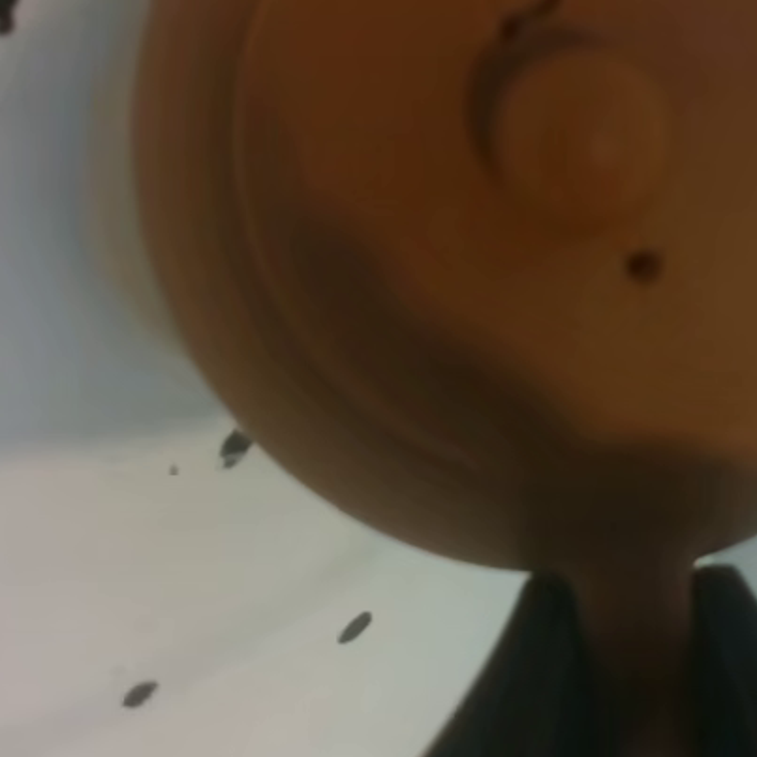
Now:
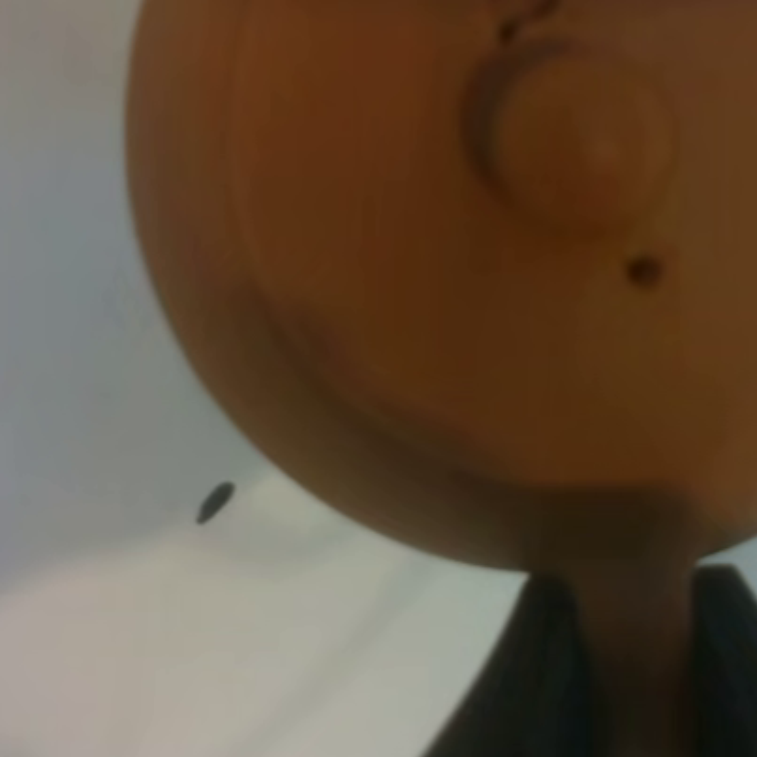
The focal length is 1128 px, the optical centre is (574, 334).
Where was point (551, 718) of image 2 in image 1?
on the gripper
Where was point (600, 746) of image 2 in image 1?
on the gripper
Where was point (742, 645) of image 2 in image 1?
on the gripper
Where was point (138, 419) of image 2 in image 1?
out of view
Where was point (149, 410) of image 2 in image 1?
out of view
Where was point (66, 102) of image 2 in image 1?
out of view
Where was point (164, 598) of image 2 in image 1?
out of view
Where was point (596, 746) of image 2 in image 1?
on the gripper
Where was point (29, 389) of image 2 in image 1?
out of view
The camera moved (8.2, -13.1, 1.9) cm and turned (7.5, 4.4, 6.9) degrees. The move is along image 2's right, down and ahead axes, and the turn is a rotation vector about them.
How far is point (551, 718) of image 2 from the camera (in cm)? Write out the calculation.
Match in image 1: it moves with the camera, so can't triangulate
Estimated depth ≈ 8.8 cm
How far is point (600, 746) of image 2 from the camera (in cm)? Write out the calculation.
Match in image 1: it moves with the camera, so can't triangulate
Estimated depth ≈ 10.5 cm
